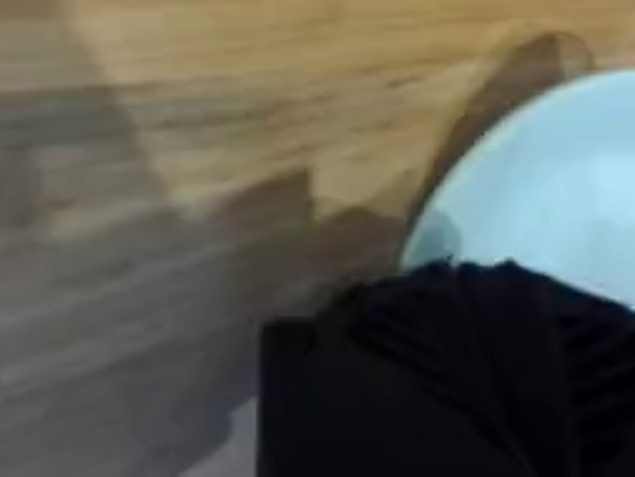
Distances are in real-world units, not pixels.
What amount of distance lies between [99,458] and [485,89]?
0.329 feet

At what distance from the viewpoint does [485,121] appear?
0.618 ft

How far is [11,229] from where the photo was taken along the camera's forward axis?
12.0 cm

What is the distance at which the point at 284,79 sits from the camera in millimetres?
153

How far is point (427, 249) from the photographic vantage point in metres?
0.195

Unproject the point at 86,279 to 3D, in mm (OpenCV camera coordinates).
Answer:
(-34, 6, 134)

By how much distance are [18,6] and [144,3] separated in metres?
0.020

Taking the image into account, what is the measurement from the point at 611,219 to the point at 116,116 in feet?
0.400

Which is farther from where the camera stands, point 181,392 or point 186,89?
point 181,392

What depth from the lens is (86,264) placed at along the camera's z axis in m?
0.133

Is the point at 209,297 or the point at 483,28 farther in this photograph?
the point at 483,28

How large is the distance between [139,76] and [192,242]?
0.032 m

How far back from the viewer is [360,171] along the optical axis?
18.1 centimetres

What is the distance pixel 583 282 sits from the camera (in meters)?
0.209

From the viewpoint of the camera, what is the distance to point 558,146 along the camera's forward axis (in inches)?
7.72

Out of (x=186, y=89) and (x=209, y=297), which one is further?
(x=209, y=297)

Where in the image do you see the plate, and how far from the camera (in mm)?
(621,209), 206 mm

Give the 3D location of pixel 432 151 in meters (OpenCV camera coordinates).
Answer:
(0.023, -0.018, 0.187)
